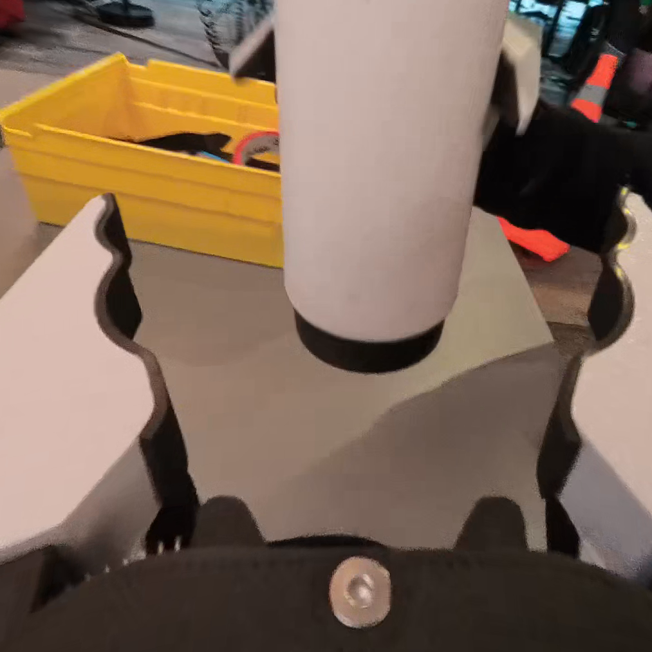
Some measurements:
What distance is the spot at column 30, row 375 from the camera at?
82 mm
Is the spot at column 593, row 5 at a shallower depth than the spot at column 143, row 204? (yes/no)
no
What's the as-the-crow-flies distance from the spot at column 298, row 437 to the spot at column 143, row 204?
240 mm
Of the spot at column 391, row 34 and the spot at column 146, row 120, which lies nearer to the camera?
the spot at column 391, row 34
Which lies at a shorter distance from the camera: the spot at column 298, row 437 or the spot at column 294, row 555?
the spot at column 294, row 555
